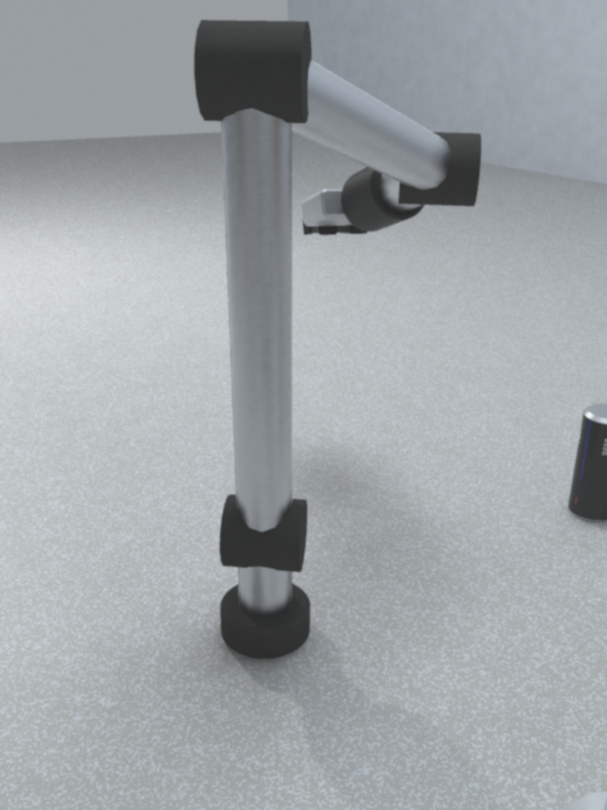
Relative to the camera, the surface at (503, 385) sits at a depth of 136.7cm.
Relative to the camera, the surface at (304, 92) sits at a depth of 55.4cm.
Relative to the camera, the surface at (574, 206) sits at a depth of 290.3cm.
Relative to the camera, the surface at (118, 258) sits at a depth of 212.0cm.
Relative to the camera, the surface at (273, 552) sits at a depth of 71.4cm.
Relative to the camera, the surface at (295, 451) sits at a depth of 113.8cm.
